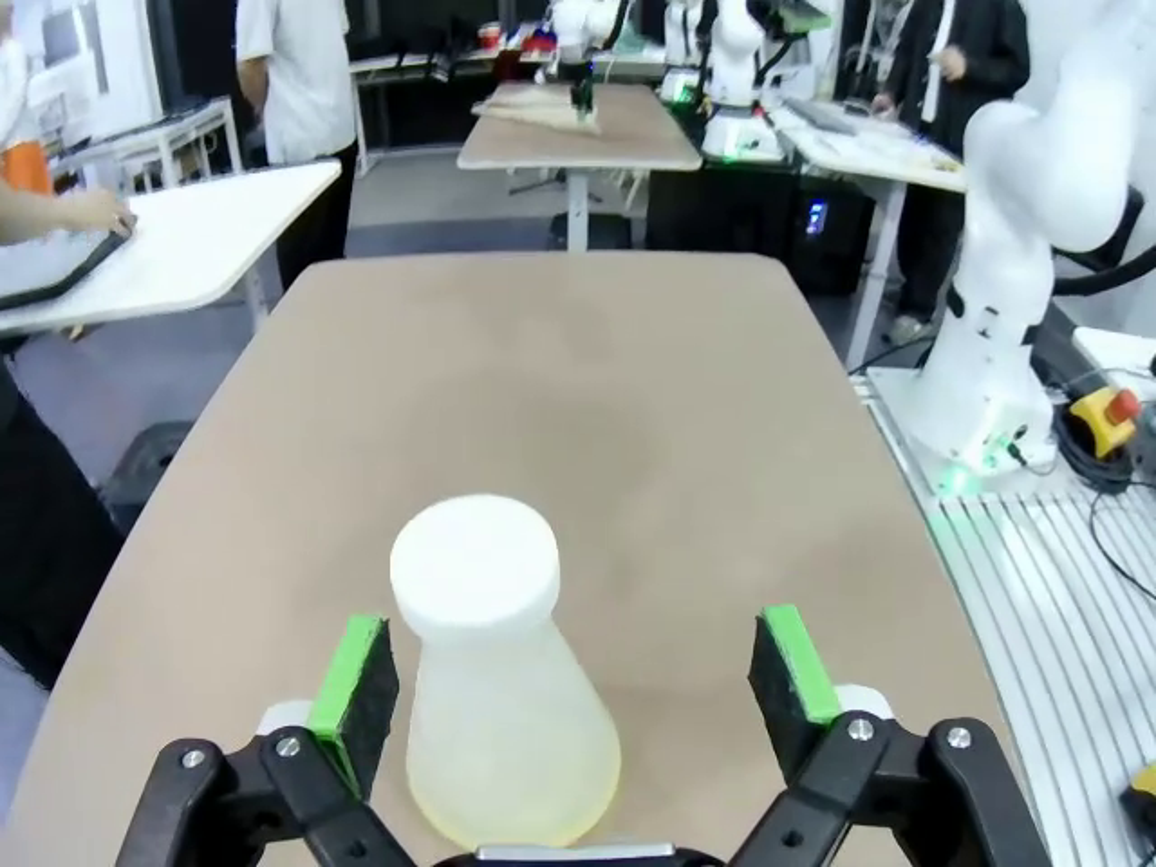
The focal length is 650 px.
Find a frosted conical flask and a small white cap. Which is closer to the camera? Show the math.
Frosted conical flask: at (512, 759), depth ≈ 21.9 cm
Small white cap: at (475, 559), depth ≈ 19.3 cm
Comparison: 19.3 < 21.9
Closer: small white cap
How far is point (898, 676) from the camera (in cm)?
33.7
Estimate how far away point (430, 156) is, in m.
4.267
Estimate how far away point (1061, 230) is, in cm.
44.9
